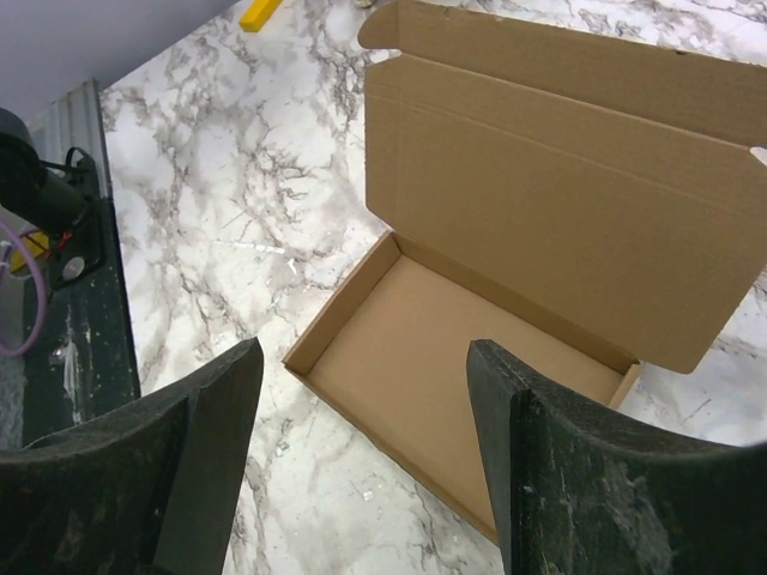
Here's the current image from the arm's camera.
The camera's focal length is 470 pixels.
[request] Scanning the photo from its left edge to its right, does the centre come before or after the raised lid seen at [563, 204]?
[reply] before
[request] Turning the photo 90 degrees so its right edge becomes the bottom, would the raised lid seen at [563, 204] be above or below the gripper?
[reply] below
